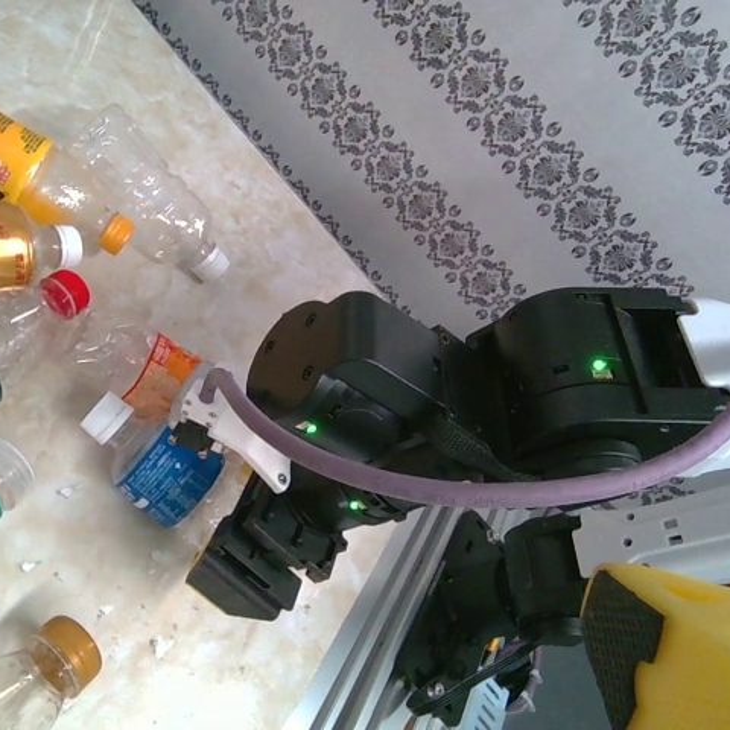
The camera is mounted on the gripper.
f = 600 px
Prompt: Relative to the orange cap at (117, 231), is steering to the right a move toward or away from it?
A) toward
B) away from
Response: B

Prompt: Suppose the gripper picks items starting from the bottom of the frame and working up. Which of the white cap at (111, 411) or the orange cap at (117, 231) does it pick second?
A) the white cap
B) the orange cap
Response: B

